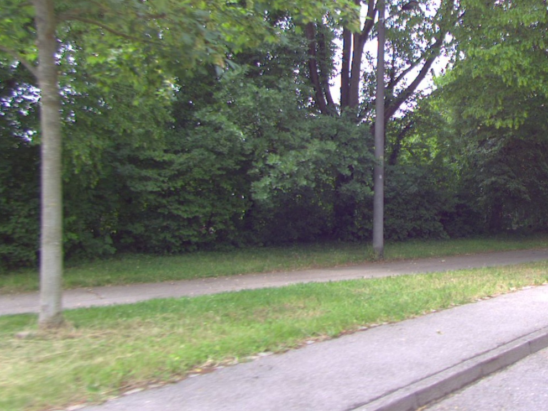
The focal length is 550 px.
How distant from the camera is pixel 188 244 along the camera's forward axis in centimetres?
1642

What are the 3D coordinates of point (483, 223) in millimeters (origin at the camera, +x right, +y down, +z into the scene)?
(9113, 769, 22878)

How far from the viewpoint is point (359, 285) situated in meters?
8.95

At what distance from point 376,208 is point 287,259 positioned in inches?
123

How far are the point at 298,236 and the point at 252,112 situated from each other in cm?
650

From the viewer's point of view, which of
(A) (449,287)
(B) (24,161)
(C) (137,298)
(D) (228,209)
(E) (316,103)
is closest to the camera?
(A) (449,287)

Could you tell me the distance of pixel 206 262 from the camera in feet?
48.5

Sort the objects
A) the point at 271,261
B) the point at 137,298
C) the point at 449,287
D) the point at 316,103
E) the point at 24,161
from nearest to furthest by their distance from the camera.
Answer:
the point at 449,287 → the point at 137,298 → the point at 24,161 → the point at 271,261 → the point at 316,103

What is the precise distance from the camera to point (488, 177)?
69.1 ft

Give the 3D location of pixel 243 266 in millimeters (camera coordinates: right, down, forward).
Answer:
(-718, 1463, 14087)

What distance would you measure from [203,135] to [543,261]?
1011cm

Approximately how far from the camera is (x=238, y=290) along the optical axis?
9235 millimetres

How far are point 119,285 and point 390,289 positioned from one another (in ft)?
19.5

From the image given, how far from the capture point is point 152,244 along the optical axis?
1558 centimetres

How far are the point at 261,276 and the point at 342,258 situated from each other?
370cm

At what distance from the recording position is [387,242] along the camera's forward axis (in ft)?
64.8

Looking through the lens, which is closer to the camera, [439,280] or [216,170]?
[439,280]

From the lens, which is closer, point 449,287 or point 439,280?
point 449,287

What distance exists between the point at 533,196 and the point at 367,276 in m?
14.1

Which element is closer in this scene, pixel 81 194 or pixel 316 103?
pixel 81 194

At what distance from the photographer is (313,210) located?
758 inches

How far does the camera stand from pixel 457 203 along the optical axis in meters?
22.8

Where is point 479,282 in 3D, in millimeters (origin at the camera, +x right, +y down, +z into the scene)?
(3582, 1306, 9203)
